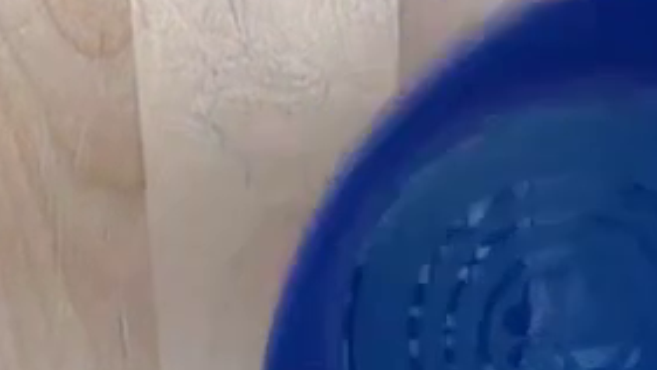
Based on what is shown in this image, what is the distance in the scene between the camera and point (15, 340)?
0.444 ft

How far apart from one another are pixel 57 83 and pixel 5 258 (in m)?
0.034

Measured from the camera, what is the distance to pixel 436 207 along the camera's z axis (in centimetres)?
13.5

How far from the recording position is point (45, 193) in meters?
0.135

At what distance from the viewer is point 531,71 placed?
13.1cm

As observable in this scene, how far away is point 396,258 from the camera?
0.444ft

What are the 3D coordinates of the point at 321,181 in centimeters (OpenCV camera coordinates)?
(-0.2, 0.0, 14.3)

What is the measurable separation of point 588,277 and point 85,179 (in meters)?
0.092

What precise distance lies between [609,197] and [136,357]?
8.9cm

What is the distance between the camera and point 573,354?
0.472 ft

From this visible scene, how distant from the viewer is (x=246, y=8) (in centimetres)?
13.8

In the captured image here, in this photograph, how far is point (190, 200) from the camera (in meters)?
0.139

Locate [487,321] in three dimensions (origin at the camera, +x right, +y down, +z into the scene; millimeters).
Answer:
(28, 25, 140)

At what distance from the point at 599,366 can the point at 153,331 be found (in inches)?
3.23

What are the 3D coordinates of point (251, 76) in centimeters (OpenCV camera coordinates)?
(-1.4, -1.9, 13.9)

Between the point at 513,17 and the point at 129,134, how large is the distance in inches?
2.71

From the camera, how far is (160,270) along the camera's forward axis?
0.456ft

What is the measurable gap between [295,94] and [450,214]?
34 mm
